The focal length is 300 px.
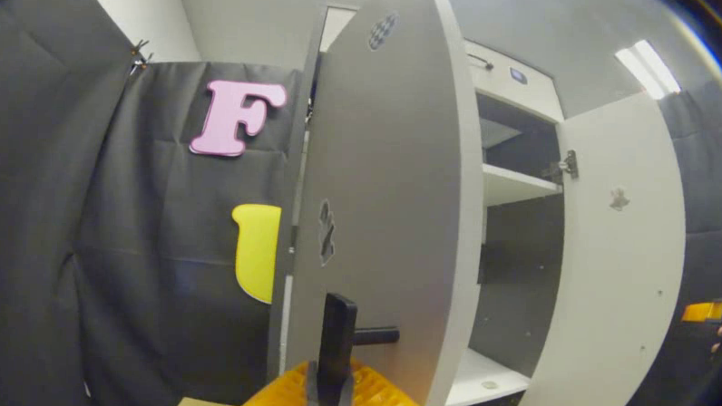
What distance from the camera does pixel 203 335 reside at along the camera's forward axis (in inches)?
20.05

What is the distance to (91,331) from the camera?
42.3cm

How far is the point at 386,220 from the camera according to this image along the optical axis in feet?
0.522

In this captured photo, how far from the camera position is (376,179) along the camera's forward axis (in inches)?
6.79
